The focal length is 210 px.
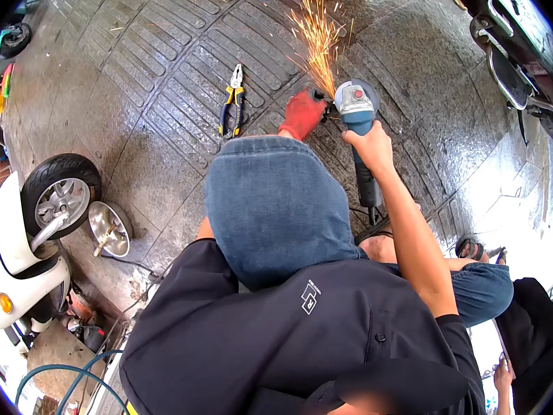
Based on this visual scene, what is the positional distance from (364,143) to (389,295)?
0.896ft

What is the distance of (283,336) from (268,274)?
0.228ft

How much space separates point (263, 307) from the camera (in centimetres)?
16.0

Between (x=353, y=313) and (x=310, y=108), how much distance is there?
0.353 meters

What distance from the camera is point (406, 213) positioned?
1.005ft

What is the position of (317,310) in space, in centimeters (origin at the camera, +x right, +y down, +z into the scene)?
(4.2, 10.5, 19.7)

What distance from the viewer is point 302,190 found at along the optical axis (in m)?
0.154

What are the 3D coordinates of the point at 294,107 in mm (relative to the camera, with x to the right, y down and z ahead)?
(35, -197, 388)

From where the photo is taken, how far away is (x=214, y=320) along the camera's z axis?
0.148 meters

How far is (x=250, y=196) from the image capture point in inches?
6.07

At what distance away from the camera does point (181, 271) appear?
0.219m

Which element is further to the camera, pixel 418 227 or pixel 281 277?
pixel 418 227

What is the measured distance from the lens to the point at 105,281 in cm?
86.3

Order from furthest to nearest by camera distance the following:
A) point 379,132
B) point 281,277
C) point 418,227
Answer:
point 379,132 → point 418,227 → point 281,277

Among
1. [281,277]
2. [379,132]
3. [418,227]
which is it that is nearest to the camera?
[281,277]

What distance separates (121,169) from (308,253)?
2.430 ft

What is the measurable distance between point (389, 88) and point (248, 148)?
1.653 feet

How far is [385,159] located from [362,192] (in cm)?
10.0

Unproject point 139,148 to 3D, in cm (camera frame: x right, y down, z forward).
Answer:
(-44.9, -19.3, 57.4)

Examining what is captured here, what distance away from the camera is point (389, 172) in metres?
0.333

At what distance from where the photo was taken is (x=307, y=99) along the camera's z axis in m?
0.379

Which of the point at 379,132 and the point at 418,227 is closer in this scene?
the point at 418,227
